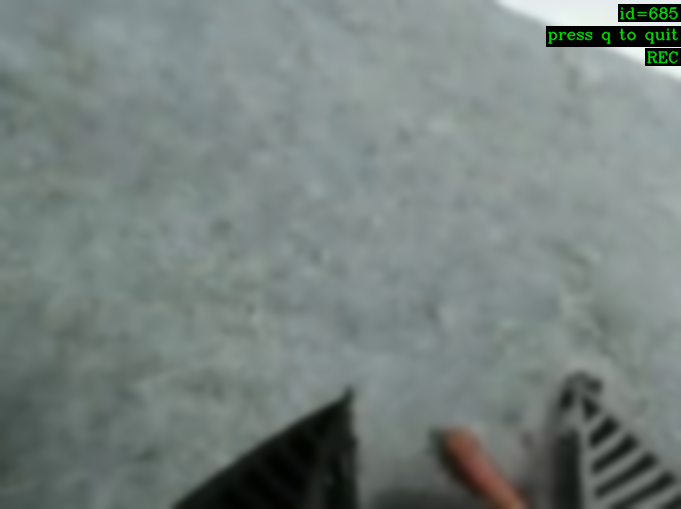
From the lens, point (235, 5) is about 37 centimeters away.
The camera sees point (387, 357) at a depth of 27 centimeters.
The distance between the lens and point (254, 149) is 31 centimeters.
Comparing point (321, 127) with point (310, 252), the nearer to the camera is point (310, 252).
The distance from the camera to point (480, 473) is 25 centimeters.
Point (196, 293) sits 26 centimeters from the camera.
